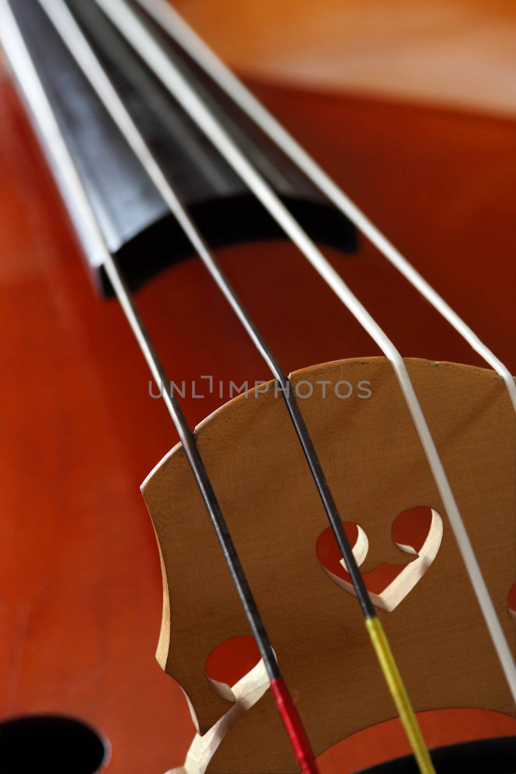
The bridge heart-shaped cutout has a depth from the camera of 7 inches.
